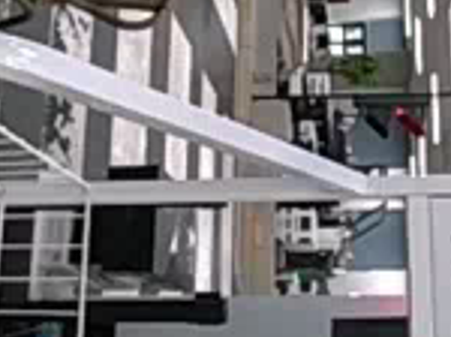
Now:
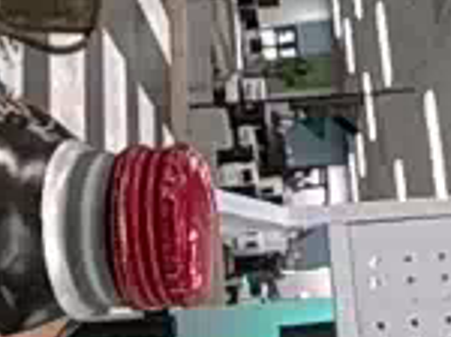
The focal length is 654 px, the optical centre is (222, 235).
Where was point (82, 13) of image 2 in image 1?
out of view
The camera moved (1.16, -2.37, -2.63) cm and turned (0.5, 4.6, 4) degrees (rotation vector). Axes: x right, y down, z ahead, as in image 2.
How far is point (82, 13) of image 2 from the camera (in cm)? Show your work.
Match in image 1: out of view, so can't triangulate
Estimated depth ≈ 174.0 cm
